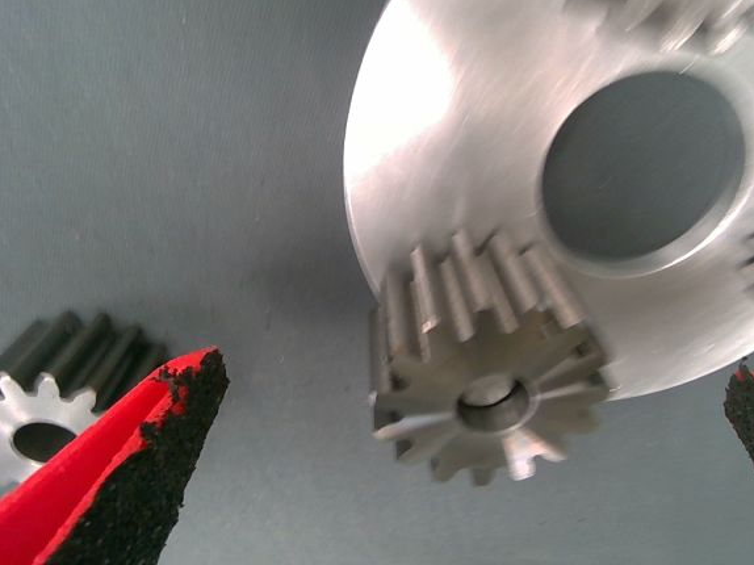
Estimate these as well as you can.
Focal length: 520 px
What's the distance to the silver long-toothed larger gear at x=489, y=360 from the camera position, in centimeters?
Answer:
9.9 centimeters
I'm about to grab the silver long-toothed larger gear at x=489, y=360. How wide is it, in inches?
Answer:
1.8 inches
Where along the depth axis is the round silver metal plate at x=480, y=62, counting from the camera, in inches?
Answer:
4.1 inches
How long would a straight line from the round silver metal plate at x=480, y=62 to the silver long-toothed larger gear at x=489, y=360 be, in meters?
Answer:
0.059 meters
